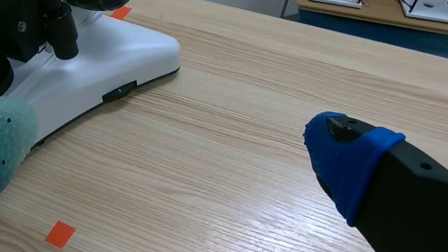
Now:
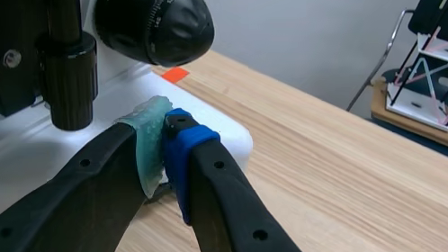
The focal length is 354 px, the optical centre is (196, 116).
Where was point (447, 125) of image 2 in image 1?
[359, 2]
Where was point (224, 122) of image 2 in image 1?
[158, 38]
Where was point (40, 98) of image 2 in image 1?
[42, 46]
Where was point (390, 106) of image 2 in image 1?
out of view
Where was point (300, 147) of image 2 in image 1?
[216, 43]
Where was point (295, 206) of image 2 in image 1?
[216, 79]
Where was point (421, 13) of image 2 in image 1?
out of view
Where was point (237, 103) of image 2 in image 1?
[170, 23]
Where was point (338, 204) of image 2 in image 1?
[243, 73]
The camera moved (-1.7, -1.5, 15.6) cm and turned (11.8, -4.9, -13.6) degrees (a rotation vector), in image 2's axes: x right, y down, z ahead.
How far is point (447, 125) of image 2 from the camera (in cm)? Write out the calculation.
In image 1: (359, 2)
Lens distortion: too large to triangulate
Depth ≈ 87.8 cm
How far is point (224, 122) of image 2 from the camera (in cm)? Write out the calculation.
In image 1: (158, 38)
Lens distortion: small
Without the rotation = (158, 38) rotated by (-11.8, 4.9, 13.6) degrees = (199, 109)
Disparity in x = 199 - 224 = -25 px
Pixels from centre = 199 - 196 = 3 px
Depth = (focal length × move right - pixels from centre × move ahead) / disparity = (354 × (-1.7) - 3 × 15.6) / (-25) = (-601.8 - 46.8) / (-25) = -648.6 / (-25) = 25.9 cm
